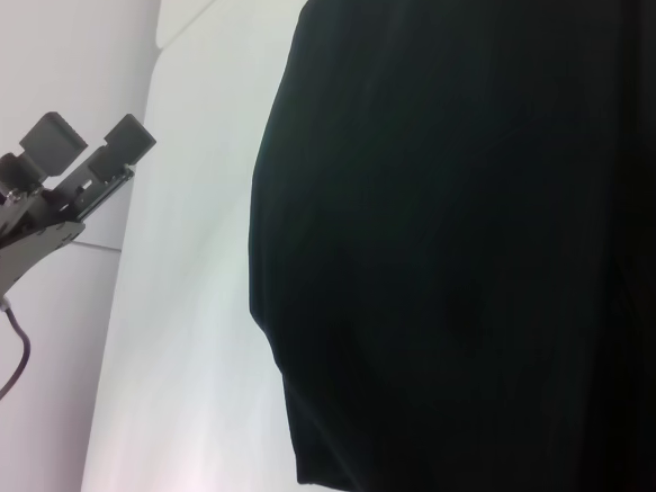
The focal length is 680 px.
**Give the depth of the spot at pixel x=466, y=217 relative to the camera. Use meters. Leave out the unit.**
0.272

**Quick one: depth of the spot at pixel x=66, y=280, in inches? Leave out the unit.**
28.8

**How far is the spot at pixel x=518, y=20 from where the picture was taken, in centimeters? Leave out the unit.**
26.8

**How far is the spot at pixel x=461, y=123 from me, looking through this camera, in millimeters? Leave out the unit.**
284

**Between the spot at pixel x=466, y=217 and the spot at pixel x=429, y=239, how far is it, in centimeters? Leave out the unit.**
2.2

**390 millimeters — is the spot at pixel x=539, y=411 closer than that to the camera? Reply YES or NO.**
YES

